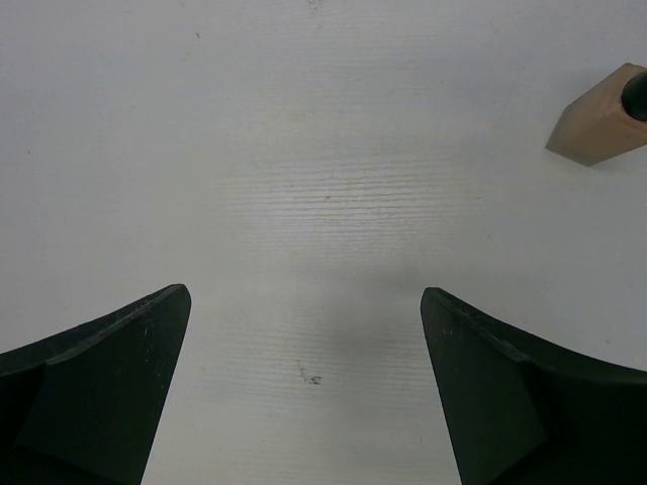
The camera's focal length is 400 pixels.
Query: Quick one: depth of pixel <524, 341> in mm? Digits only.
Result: 91
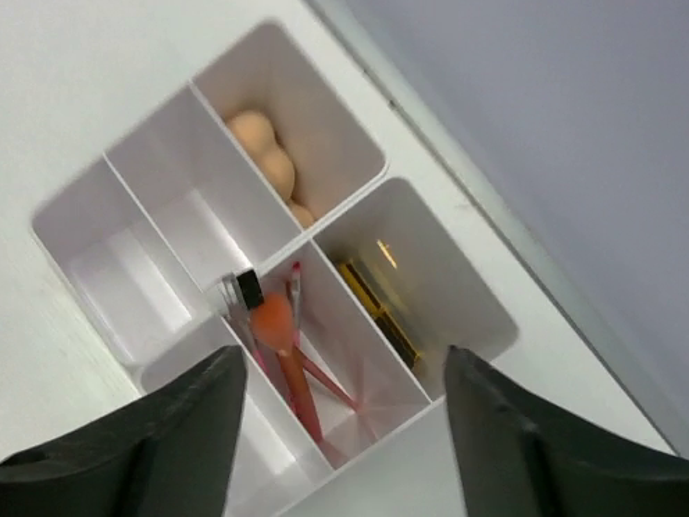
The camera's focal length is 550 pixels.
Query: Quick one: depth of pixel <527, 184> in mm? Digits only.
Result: 419
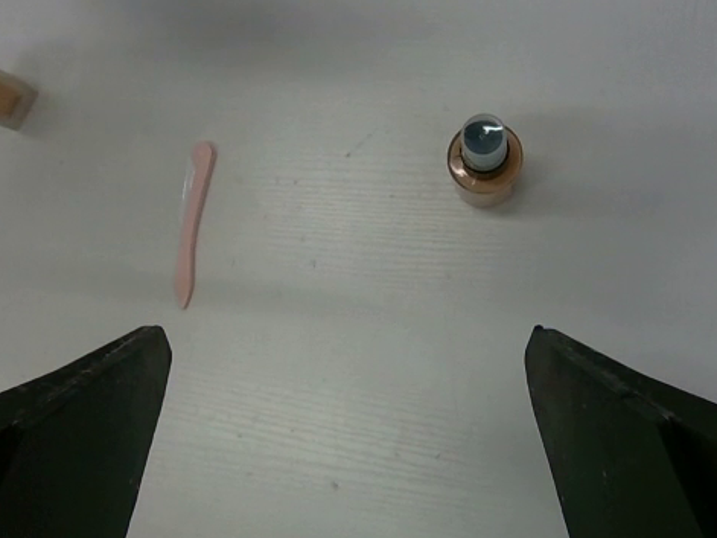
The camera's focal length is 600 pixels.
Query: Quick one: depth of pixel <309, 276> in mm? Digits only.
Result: 361
